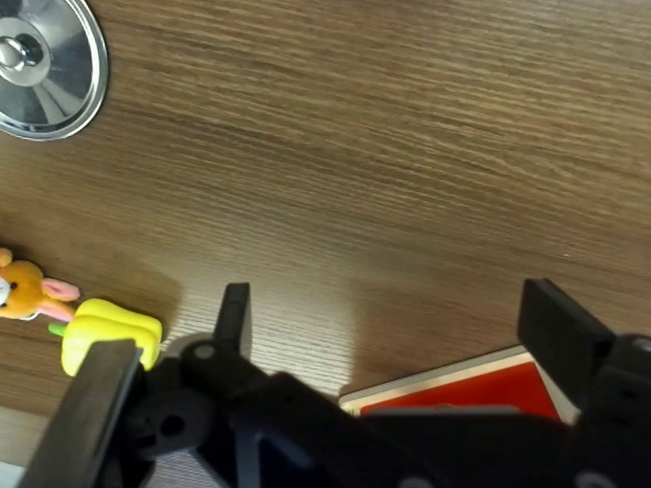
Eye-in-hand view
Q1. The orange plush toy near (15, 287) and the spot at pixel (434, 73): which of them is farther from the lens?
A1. The orange plush toy near (15, 287).

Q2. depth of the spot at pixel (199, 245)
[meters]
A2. About 0.313 m.

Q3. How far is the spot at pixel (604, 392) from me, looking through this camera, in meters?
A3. About 0.095 m.

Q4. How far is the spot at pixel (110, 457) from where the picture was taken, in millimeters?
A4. About 82 mm.

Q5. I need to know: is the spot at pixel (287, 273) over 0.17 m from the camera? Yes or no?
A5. Yes.

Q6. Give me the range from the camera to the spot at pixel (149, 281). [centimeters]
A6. About 32.9 cm.

